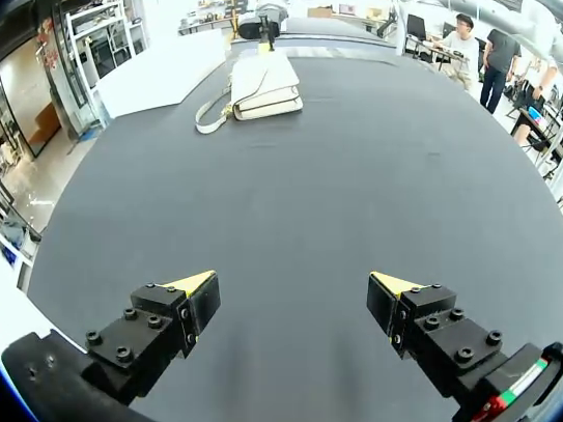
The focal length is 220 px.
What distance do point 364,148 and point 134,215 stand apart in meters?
0.387

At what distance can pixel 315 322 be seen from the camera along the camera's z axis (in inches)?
7.67

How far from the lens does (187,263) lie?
238mm

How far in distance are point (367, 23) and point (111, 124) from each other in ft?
16.005

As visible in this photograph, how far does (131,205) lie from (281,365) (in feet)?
1.018

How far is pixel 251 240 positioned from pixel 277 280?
58 mm

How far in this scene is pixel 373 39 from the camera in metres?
1.057

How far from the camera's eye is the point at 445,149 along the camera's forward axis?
33.8 cm

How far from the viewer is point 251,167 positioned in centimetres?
32.4

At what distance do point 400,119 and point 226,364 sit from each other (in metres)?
0.520

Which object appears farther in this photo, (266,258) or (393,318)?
(266,258)

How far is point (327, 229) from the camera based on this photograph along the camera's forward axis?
0.841ft

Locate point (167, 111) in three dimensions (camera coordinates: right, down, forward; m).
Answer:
(-0.302, -0.255, 0.475)

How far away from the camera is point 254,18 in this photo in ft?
1.385

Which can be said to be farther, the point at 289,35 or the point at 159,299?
the point at 289,35

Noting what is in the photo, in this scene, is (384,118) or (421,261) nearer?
(421,261)

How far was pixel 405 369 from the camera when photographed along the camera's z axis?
0.499 ft

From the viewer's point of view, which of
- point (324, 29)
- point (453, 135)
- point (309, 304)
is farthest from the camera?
point (324, 29)

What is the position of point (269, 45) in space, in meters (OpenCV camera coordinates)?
(-0.038, -0.426, 0.448)

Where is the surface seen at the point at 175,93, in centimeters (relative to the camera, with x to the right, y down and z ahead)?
(-28.1, -30.0, 46.6)

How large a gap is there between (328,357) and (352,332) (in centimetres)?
3.4

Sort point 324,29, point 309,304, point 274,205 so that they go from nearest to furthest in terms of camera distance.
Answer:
point 309,304 < point 274,205 < point 324,29

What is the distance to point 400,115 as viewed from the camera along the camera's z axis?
0.409 metres
